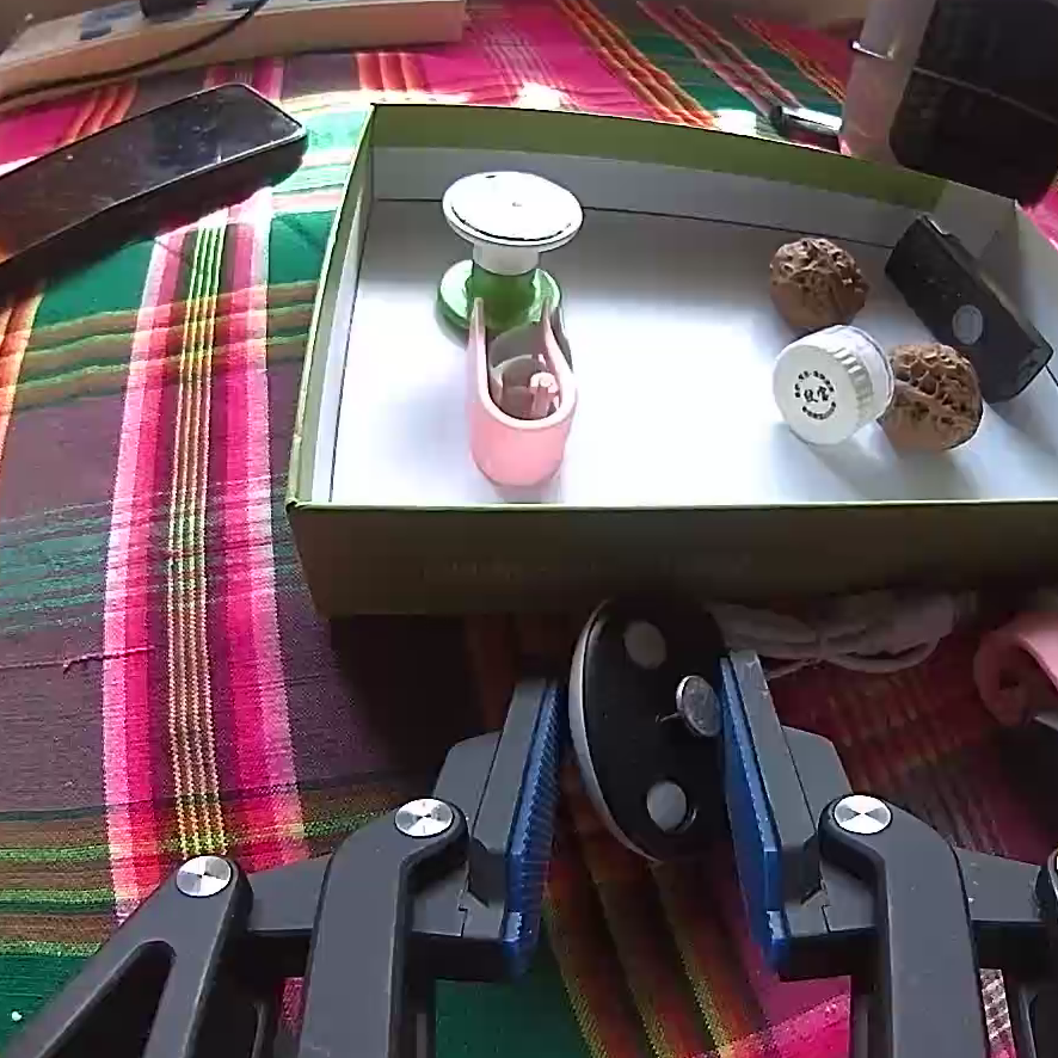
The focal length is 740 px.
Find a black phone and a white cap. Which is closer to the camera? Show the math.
Black phone: pixel (208, 147), depth ≈ 20.3 cm
White cap: pixel (831, 380), depth ≈ 17.1 cm
Compare the depths: 17.1 < 20.3
Answer: white cap
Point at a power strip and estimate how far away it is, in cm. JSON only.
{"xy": [387, 7], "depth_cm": 28.9}
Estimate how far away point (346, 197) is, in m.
0.156
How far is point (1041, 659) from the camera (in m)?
0.135
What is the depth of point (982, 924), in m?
0.063
